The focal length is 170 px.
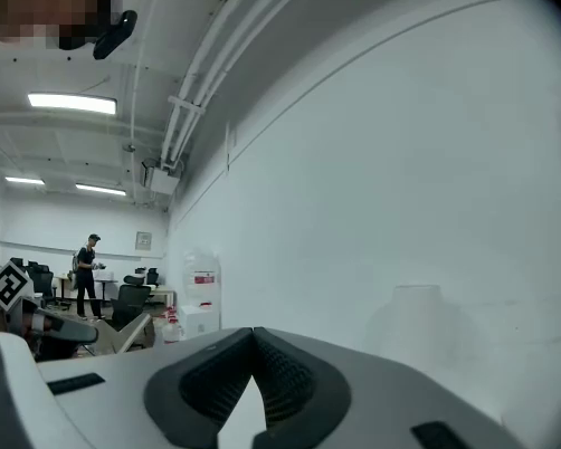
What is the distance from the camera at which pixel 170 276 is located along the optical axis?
132.13 inches

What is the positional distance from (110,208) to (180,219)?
303.7cm

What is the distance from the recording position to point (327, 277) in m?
0.631

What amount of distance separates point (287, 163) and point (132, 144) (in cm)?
251.9

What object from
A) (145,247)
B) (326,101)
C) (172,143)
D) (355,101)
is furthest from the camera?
(145,247)

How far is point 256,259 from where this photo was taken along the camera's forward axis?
3.223 ft

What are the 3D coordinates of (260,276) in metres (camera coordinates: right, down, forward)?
(-0.108, 0.295, 0.927)

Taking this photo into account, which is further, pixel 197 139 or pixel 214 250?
pixel 197 139

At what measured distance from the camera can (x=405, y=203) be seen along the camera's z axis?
47.5 cm

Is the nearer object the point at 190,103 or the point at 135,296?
the point at 190,103

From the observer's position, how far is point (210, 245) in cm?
158.0

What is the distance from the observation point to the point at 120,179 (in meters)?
3.154

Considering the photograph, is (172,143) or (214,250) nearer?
(214,250)

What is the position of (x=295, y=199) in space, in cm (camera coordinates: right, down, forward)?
(7.3, -12.2, 82.7)

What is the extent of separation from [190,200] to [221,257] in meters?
1.647

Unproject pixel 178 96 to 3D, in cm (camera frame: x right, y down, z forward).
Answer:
(-93.7, -128.9, 129.0)

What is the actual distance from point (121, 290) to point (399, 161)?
320.1 cm

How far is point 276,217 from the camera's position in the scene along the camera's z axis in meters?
0.912

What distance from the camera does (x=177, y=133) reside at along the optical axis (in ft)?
7.379

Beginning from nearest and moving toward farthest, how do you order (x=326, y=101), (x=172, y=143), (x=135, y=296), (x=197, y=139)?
1. (x=326, y=101)
2. (x=135, y=296)
3. (x=172, y=143)
4. (x=197, y=139)

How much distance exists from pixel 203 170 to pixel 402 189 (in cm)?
229.5

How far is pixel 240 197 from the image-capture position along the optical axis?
48.88 inches

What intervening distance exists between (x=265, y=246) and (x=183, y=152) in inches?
114.48
